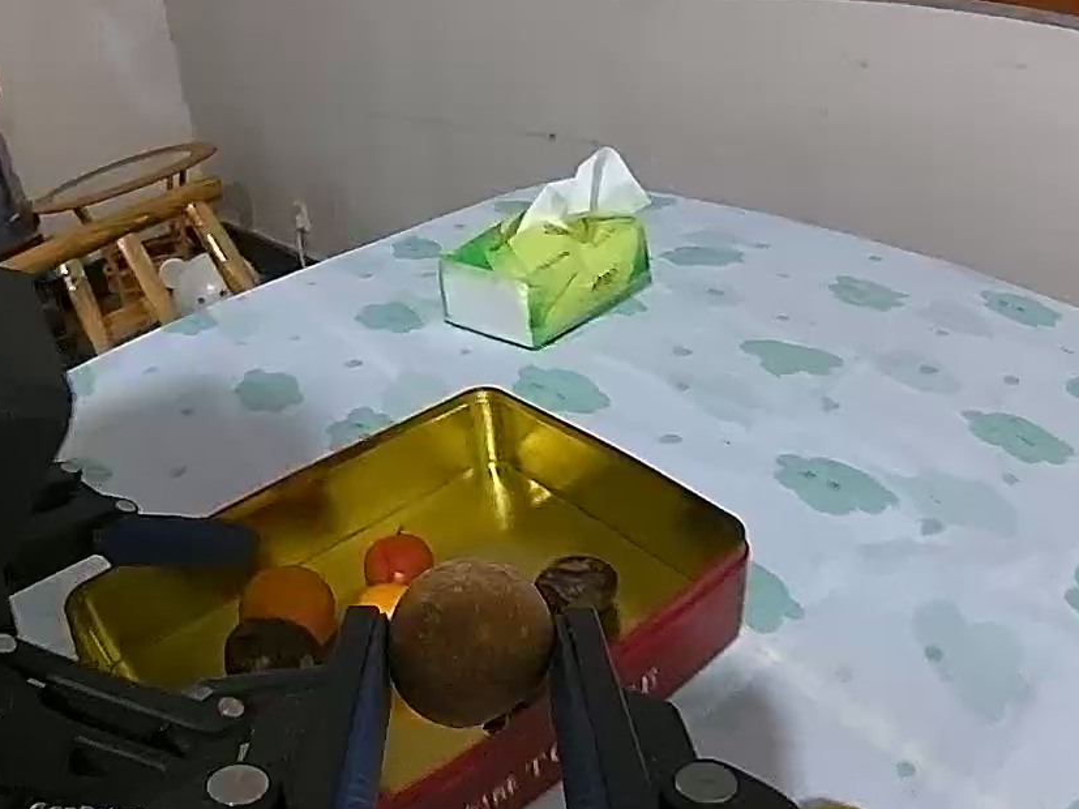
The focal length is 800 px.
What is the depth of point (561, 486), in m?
0.390
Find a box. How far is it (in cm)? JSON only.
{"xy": [491, 478], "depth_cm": 42.0}
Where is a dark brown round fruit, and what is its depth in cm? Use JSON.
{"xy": [470, 637], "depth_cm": 12.3}
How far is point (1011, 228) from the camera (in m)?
0.681
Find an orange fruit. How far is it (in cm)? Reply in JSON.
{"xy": [288, 590], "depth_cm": 32.3}
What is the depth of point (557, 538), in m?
0.375
